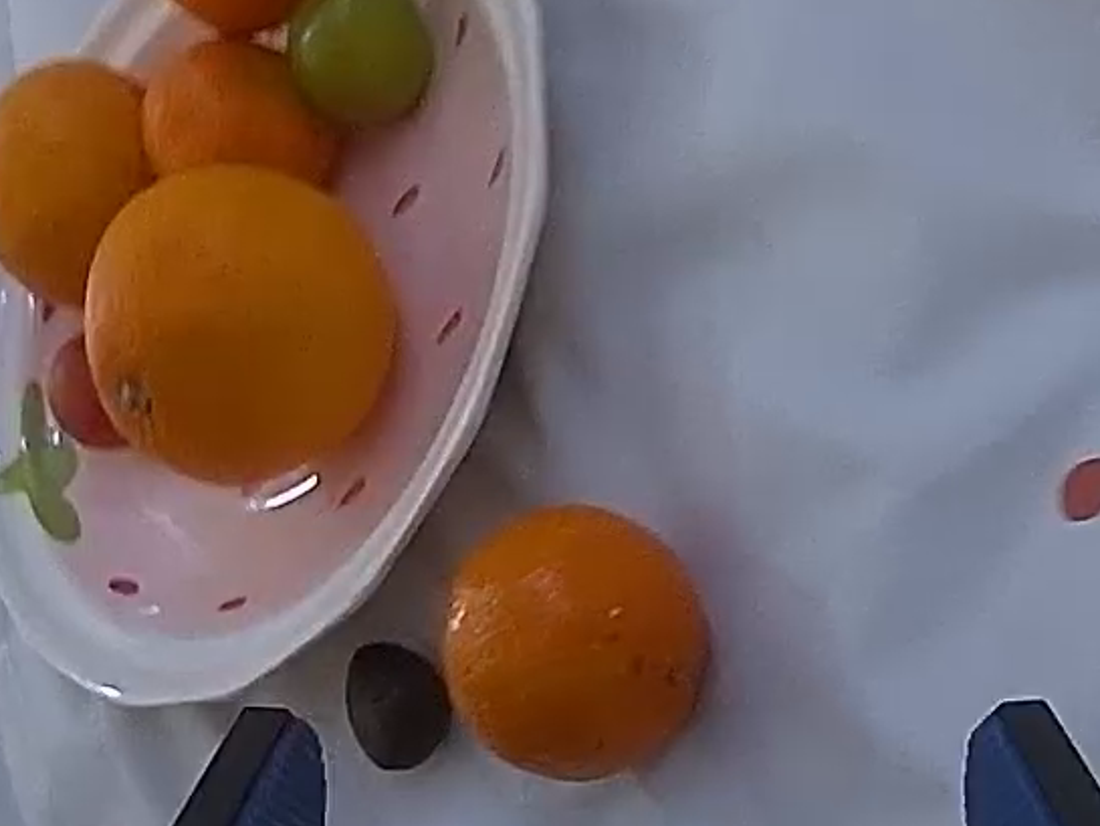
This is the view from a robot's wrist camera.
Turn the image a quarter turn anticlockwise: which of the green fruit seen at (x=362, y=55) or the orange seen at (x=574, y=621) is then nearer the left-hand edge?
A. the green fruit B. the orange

A

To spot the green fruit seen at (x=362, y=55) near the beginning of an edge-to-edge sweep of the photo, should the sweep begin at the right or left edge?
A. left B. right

A

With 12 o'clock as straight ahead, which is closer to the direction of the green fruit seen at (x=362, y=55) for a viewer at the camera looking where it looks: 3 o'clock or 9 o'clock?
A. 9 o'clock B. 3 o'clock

A

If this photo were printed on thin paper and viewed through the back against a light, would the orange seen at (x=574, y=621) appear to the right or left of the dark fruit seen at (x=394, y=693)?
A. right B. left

B

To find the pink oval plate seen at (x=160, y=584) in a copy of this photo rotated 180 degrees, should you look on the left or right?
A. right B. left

A

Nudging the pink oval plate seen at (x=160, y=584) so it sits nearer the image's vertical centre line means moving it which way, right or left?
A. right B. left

A

